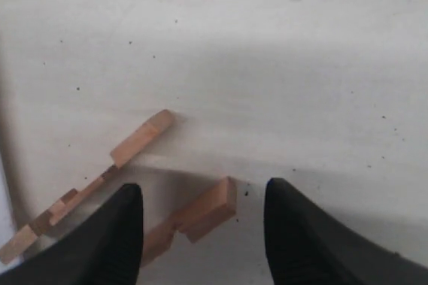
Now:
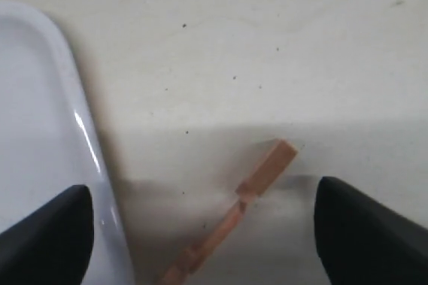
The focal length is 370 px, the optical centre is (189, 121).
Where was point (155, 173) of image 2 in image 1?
[43, 124]
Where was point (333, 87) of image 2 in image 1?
[222, 69]
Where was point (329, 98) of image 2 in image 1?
[216, 79]
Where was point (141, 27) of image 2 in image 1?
out of view
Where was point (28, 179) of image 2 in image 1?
out of view
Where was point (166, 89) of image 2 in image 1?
[62, 42]
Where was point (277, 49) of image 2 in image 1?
[177, 20]
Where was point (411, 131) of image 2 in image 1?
[282, 122]
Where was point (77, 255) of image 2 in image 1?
on the gripper
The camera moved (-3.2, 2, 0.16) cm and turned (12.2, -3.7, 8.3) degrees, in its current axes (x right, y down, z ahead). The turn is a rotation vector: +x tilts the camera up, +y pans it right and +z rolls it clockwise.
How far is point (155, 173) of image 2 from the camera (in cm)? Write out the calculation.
Match in image 1: (43, 124)
Lens distortion: small
Without the rotation = (43, 124) rotated by (-12.2, 3.7, -8.3) degrees = (74, 223)
Shift in x = 74 − 155 = -81 px
Pixels from centre = 74 − 189 = -115 px
Depth = (focal length × move right − pixels from centre × move ahead) ÷ shift = (370 × (-3.2) − (-115) × 0.16) ÷ (-81) = (-1184 − (-18.4)) ÷ (-81) = -1165.6 ÷ (-81) = 14.4 cm
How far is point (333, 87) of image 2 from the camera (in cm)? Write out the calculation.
Match in image 1: (222, 69)
Lens distortion: small
Without the rotation = (222, 69) rotated by (-12.2, 3.7, -8.3) degrees = (244, 142)
Shift in x = 244 − 333 = -89 px
Pixels from centre = 244 − 189 = 55 px
Depth = (focal length × move right − pixels from centre × move ahead) ÷ shift = (370 × (-3.2) − 55 × 0.16) ÷ (-89) = (-1184 − 8.8) ÷ (-89) = -1192.8 ÷ (-89) = 13.4 cm
